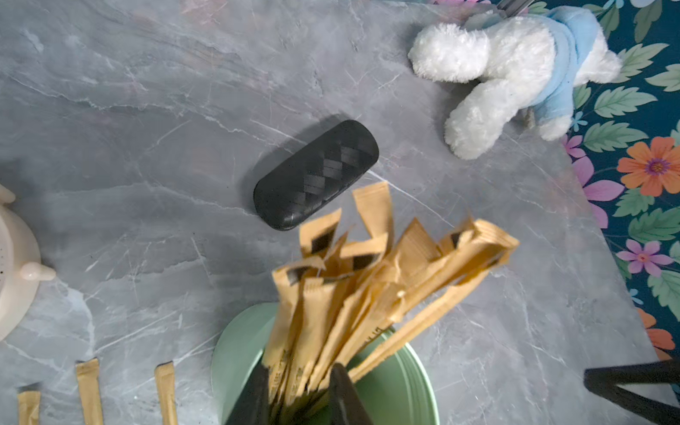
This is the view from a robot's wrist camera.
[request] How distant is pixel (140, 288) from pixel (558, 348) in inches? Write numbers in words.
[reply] Twenty inches
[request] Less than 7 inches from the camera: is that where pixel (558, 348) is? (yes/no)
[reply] No
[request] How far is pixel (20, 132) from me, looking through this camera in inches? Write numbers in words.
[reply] Nine inches
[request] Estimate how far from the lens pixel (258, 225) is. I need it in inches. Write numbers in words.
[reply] Eleven inches
